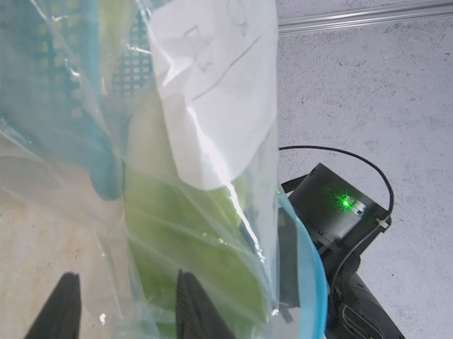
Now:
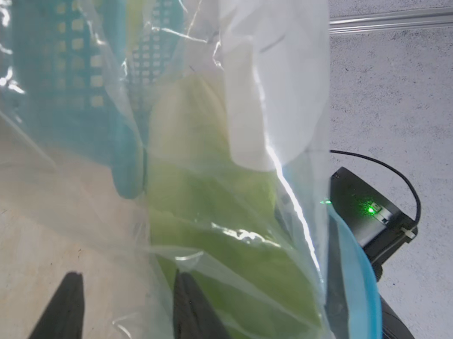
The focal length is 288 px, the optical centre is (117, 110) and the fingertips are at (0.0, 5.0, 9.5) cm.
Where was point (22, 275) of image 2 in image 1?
[20, 275]
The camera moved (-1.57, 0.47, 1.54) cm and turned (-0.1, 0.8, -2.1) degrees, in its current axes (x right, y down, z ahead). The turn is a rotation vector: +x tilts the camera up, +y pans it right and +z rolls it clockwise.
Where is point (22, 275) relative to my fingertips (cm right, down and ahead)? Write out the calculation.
In image 1: (20, 275)
Lens distortion: small
Corrected for the turn = (20, 275) rotated by (0.1, -0.8, 2.1) degrees = (10, 271)
Shift in x = 10 - 22 = -12 px
Pixels from centre = 10 - 117 = -107 px
Depth = (focal length * move right - pixels from centre * move ahead) / shift = (288 * (-1.57) - (-107) * 1.54) / (-12) = (-452.16 - (-164.78)) / (-12) = -287.38 / (-12) = 23.9 cm
Right of the camera: about -7.9 cm
Down from the camera: about 12.8 cm
Offset = (right, down, depth) - fingertips = (-7.9, 12.8, 23.9) - (0.0, 5.0, 9.5) = (-7.9, 7.8, 14.4) cm
If I closed now, would that point be between the fingertips? no
